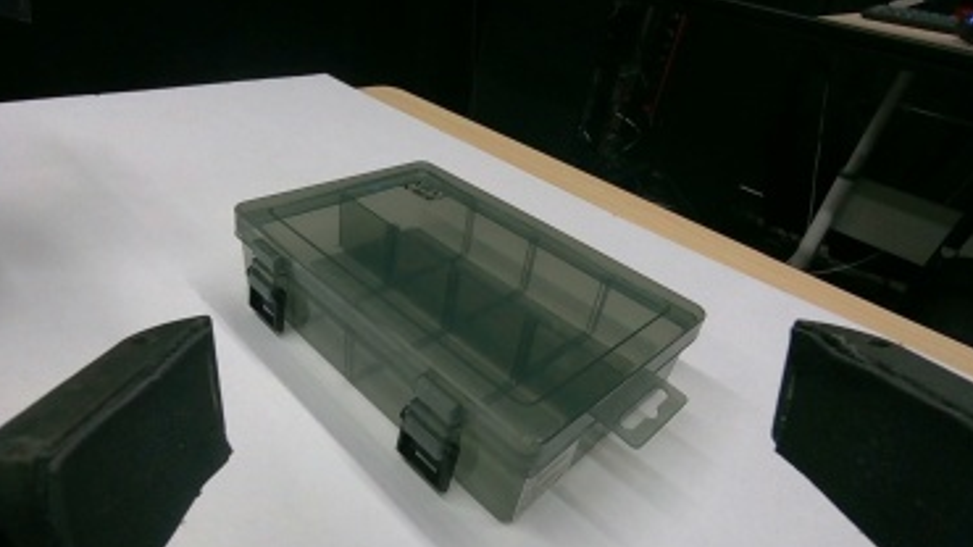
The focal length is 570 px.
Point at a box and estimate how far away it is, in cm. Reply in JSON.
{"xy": [506, 340], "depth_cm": 27.0}
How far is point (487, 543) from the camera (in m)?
0.206
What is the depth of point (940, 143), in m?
1.369
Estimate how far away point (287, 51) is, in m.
1.156
